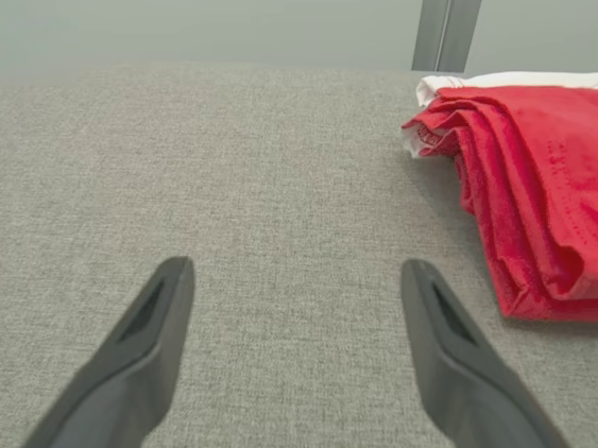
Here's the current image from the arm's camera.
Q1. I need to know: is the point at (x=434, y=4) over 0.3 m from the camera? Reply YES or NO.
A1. YES

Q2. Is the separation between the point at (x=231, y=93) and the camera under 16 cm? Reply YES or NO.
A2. NO

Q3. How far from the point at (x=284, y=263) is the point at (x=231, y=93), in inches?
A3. 7.1 in

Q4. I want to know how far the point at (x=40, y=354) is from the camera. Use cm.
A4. 18.7 cm

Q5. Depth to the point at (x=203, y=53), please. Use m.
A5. 0.730 m

